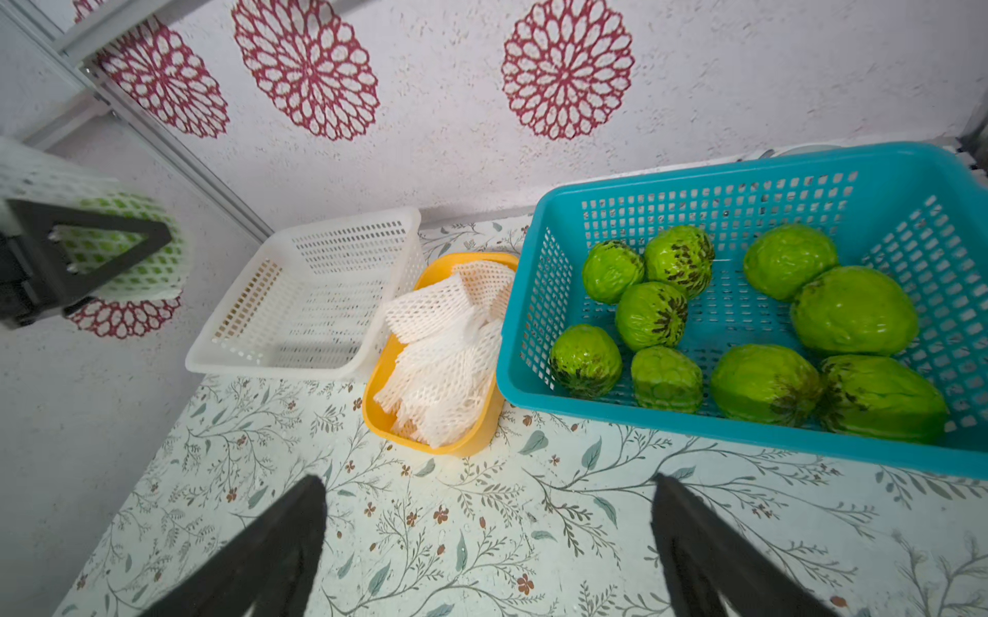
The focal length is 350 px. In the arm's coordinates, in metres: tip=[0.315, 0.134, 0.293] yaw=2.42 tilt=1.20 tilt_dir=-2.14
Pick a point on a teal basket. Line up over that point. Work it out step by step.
Teal basket: pixel (897, 202)
Where the gripper would land: (612, 578)
Error right in the picture ≈ 0.310 m
Error up in the picture ≈ 0.242 m
Picture right, in the arm's axes = (cos(yaw), sin(yaw)) = (cos(2.42), sin(2.42)) = (-0.751, 0.661)
Picture up, in the arm's axes = (-sin(yaw), cos(yaw)) = (-0.661, -0.751)
Move = error right × picture right + error up × picture up = 0.310 × (-0.751, 0.661) + 0.242 × (-0.661, -0.751) = (-0.393, 0.023) m
New position = tip + move = (0.315, 0.134) + (-0.393, 0.023) = (-0.078, 0.157) m
Distance to move = √((-0.393)² + 0.023²) = 0.394 m
Lined up to begin with (within 0.02 m)? 0.394 ≥ 0.02, so no
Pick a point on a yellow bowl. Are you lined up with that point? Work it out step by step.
Yellow bowl: pixel (378, 420)
Where the gripper would land: (612, 578)
Error right in the picture ≈ -0.224 m
Error up in the picture ≈ 0.137 m
Picture right, in the arm's axes = (cos(yaw), sin(yaw)) = (cos(2.42), sin(2.42)) = (-0.751, 0.661)
Picture up, in the arm's axes = (-sin(yaw), cos(yaw)) = (-0.661, -0.751)
Move = error right × picture right + error up × picture up = -0.224 × (-0.751, 0.661) + 0.137 × (-0.661, -0.751) = (0.078, -0.251) m
New position = tip + move = (0.315, 0.134) + (0.078, -0.251) = (0.393, -0.117) m
Distance to move = √(0.078² + (-0.251)²) = 0.263 m
Lined up (within 0.02 m)? 0.263 ≥ 0.02, so no
